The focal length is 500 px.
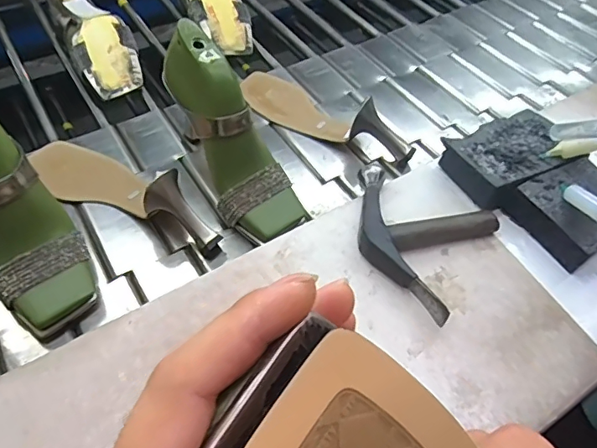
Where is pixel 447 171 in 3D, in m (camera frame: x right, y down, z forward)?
(0.155, -0.055, 0.518)

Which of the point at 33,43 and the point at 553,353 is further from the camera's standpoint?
the point at 33,43

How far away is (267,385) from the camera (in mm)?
138

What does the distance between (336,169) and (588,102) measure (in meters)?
0.32

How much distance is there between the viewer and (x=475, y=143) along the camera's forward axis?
19.91 inches

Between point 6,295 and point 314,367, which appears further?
point 6,295

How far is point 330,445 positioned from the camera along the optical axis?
0.14 metres

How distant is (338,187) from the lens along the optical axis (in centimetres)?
58.1

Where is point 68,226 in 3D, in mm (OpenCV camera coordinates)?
(-226, 3, 488)

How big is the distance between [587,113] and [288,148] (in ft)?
1.18

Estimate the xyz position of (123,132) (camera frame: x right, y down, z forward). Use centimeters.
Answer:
(-21.9, -11.5, 62.3)

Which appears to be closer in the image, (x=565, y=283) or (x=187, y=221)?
(x=565, y=283)

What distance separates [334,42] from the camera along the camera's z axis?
0.79m

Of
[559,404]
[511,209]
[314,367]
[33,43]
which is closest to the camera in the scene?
[314,367]

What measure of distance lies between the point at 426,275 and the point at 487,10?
0.65 m

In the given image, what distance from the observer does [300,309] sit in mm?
142

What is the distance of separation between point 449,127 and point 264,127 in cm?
24.3

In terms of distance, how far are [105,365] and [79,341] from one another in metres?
0.03

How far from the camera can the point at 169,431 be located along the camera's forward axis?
126mm

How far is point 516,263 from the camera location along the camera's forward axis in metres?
0.46

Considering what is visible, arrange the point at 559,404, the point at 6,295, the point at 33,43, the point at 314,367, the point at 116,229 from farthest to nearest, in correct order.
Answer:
the point at 33,43 > the point at 116,229 > the point at 6,295 > the point at 559,404 > the point at 314,367

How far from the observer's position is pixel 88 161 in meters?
0.58

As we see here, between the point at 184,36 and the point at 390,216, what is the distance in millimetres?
268
